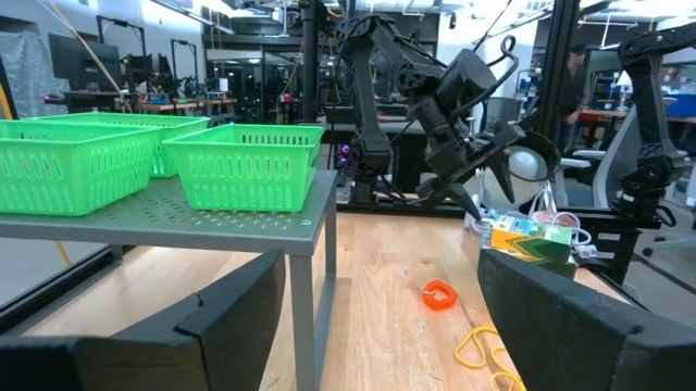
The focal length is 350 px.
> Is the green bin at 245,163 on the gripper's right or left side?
Should be left.
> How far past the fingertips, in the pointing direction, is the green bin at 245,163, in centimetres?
17.1cm.
